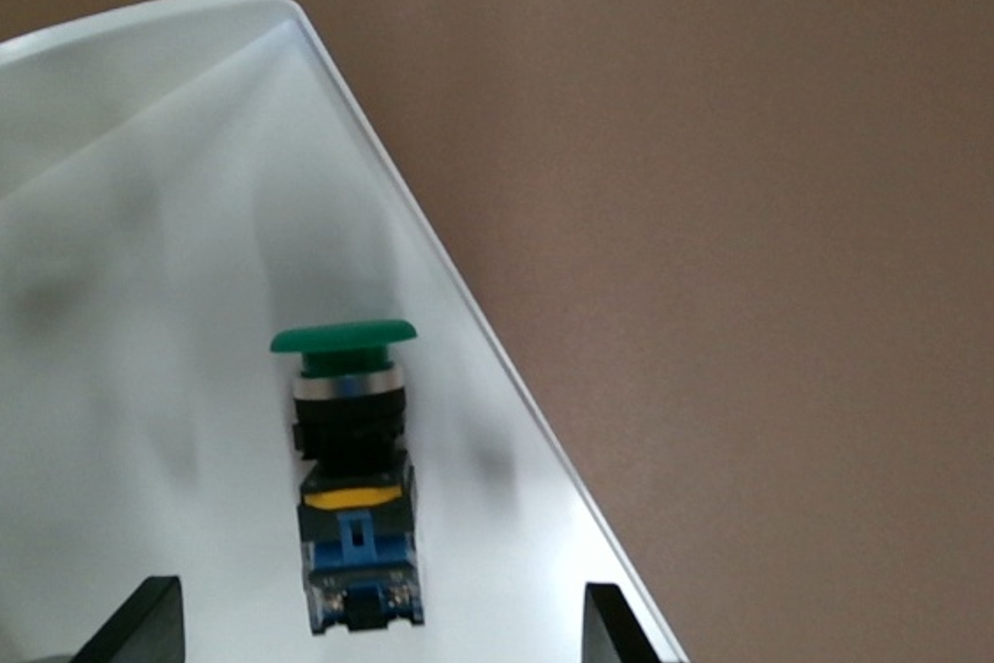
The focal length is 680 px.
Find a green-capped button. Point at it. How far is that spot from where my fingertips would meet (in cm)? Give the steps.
Where the fingertips would meet: at (389, 598), depth ≈ 16.4 cm
Green-capped button: at (351, 471), depth ≈ 17.6 cm
Forward = object depth − fingertip depth = 17.6 − 16.4 = 1.2 cm
Right of the fingertips ≈ -1.1 cm
Down from the fingertips ≈ -2.8 cm
Straight-line distance = √(forward² + right² + down²) = √(1.2² + (-1.1)² + (-2.8)²) = 3.2 cm
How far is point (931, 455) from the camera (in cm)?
27.8
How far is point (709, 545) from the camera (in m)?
0.282
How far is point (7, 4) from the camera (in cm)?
26.9
